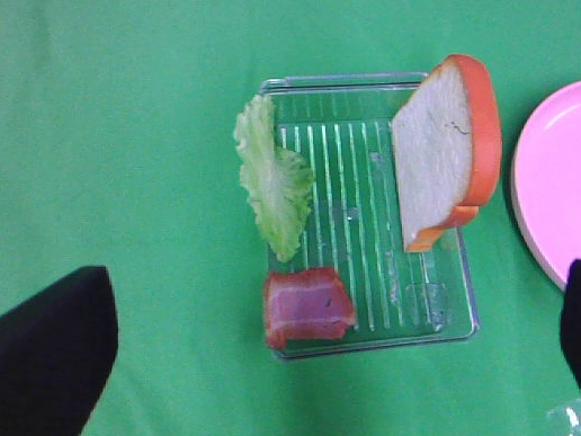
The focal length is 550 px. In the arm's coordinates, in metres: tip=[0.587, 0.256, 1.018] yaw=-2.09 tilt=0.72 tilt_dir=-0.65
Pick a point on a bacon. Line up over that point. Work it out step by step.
Bacon: pixel (307, 303)
Where the gripper would land: (284, 338)
Offset right in the image ≈ 0.017 m
Offset up in the image ≈ 0.023 m
Image right, in the arm's axes = (cos(yaw), sin(yaw)) = (cos(-2.09), sin(-2.09)) = (-0.496, -0.868)
Image up, in the arm's axes = (-sin(yaw), cos(yaw)) = (0.868, -0.496)
Move = offset right · image right + offset up · image up = 0.017 · (-0.496, -0.868) + 0.023 · (0.868, -0.496) = (0.012, -0.026) m
Target = tip + move = (0.587, 0.256) + (0.012, -0.026) = (0.599, 0.230) m
Length of the move = √(0.012² + (-0.026)²) = 0.029 m
Lined up before moving (within 0.02 m)? 0.029 ≥ 0.02, so no
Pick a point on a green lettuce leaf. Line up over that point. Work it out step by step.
Green lettuce leaf: pixel (277, 177)
Where the gripper would land: (284, 338)
Offset right in the image ≈ -0.009 m
Offset up in the image ≈ 0.111 m
Image right, in the arm's axes = (cos(yaw), sin(yaw)) = (cos(-2.09), sin(-2.09)) = (-0.496, -0.868)
Image up, in the arm's axes = (-sin(yaw), cos(yaw)) = (0.868, -0.496)
Move = offset right · image right + offset up · image up = -0.009 · (-0.496, -0.868) + 0.111 · (0.868, -0.496) = (0.101, -0.047) m
Target = tip + move = (0.587, 0.256) + (0.101, -0.047) = (0.688, 0.209) m
Length of the move = √(0.101² + (-0.047)²) = 0.111 m
Lined up before moving (within 0.02 m)? 0.111 ≥ 0.02, so no
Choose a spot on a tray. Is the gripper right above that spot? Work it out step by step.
Tray: pixel (410, 297)
Where the gripper would land: (284, 338)
Offset right in the image ≈ 0.092 m
Offset up in the image ≈ 0.029 m
Image right, in the arm's axes = (cos(yaw), sin(yaw)) = (cos(-2.09), sin(-2.09)) = (-0.496, -0.868)
Image up, in the arm's axes = (-sin(yaw), cos(yaw)) = (0.868, -0.496)
Move = offset right · image right + offset up · image up = 0.092 · (-0.496, -0.868) + 0.029 · (0.868, -0.496) = (-0.020, -0.094) m
Target = tip + move = (0.587, 0.256) + (-0.020, -0.094) = (0.567, 0.162) m
Length of the move = √((-0.020)² + (-0.094)²) = 0.096 m
Lined up (within 0.02 m)? 0.096 ≥ 0.02, so no
